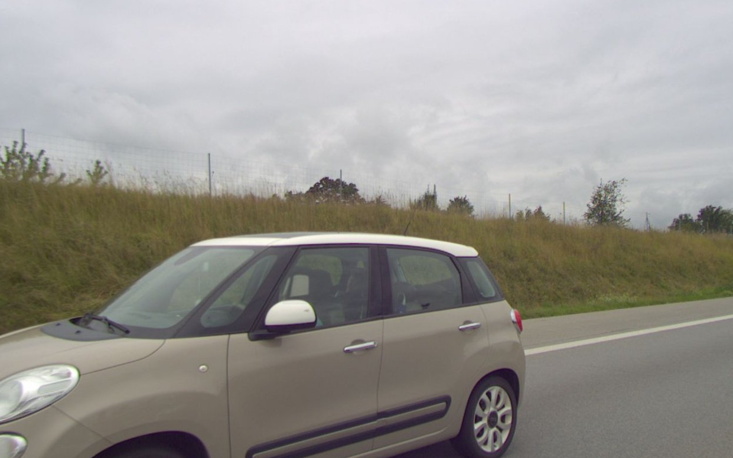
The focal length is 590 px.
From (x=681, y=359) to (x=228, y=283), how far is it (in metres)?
6.93

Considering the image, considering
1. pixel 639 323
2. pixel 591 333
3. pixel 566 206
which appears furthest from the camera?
pixel 566 206

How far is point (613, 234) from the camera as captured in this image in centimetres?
3269

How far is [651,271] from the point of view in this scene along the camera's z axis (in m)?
29.7

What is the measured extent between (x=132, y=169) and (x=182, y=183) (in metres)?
1.34

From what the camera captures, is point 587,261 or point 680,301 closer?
point 680,301

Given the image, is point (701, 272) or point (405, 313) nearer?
point (405, 313)

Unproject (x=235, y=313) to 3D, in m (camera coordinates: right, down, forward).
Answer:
(-0.85, 0.53, 3.75)

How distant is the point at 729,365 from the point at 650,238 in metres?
29.7

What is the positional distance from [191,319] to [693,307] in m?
17.2

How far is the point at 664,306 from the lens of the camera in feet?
58.2

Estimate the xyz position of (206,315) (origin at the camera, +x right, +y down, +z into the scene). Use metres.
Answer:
(-1.03, 0.53, 3.72)

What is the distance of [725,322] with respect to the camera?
13463 mm

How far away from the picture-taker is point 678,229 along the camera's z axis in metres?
40.0

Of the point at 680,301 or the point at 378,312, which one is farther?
the point at 680,301

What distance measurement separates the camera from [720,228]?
4479 centimetres

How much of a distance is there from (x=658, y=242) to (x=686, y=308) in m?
20.4

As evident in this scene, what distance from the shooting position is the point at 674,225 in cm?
3950

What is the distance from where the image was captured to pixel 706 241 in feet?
136

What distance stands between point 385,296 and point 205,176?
46.9 ft

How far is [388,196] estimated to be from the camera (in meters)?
22.5

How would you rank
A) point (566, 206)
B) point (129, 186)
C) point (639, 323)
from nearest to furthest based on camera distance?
point (639, 323) < point (129, 186) < point (566, 206)

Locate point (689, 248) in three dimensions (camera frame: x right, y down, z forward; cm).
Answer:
(2032, 120, 3715)
